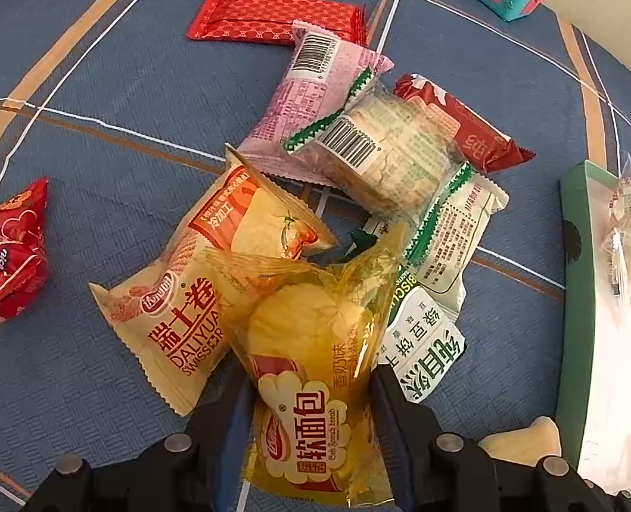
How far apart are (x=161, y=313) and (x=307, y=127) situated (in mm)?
99

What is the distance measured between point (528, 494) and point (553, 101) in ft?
0.993

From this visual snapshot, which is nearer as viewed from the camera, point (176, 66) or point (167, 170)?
point (167, 170)

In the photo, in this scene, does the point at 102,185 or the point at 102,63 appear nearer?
the point at 102,185

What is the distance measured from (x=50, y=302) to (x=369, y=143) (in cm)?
17.3

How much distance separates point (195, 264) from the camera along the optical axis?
130 mm

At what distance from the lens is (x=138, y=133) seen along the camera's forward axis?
0.600ft

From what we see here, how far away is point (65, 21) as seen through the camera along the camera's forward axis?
8.07 inches

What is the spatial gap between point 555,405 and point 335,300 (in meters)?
0.174

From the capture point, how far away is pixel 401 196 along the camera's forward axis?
0.150m

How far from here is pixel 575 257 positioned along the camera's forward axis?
0.615 ft

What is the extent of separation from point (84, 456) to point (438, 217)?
0.211 metres

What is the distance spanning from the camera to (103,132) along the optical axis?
180 millimetres

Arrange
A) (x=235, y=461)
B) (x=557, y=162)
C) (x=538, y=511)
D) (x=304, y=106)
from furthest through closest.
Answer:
1. (x=557, y=162)
2. (x=304, y=106)
3. (x=235, y=461)
4. (x=538, y=511)

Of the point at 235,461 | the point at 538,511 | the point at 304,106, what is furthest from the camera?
the point at 304,106

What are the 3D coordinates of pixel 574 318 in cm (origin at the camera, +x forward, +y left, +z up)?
(17.7, -15.6, -3.4)

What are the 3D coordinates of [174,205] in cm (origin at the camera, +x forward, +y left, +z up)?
(17.4, 7.1, 2.6)

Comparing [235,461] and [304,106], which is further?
[304,106]

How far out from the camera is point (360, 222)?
0.185 metres

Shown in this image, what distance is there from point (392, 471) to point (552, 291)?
174 mm

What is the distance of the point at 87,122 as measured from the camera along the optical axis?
181 mm

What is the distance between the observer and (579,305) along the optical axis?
0.175 m

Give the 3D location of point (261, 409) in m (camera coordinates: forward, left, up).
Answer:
(0.103, 0.016, -0.046)
